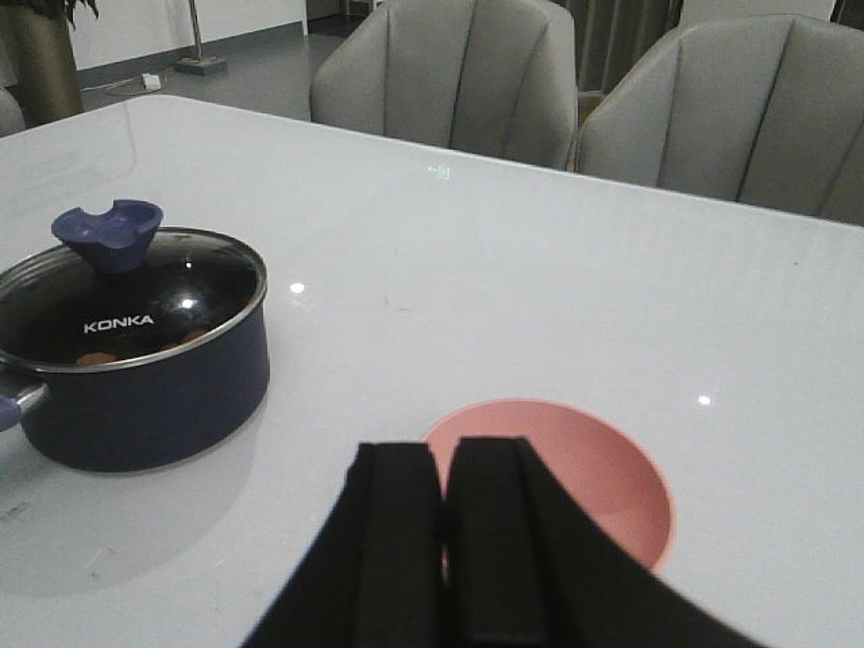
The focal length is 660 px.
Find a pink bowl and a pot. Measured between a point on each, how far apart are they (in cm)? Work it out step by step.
Pink bowl: at (604, 471), depth ≈ 37.5 cm
Pot: at (132, 340), depth ≈ 37.3 cm
Difference across the image ≈ 27.4 cm
Depth difference = 37.5 − 37.3 = 0.2 cm
Total distance = √(difference across the image² + depth difference²) = √(27.4² + 0.2²) = 27.4 cm
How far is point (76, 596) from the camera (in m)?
0.341
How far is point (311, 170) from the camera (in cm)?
85.4
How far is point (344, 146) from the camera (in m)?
0.930
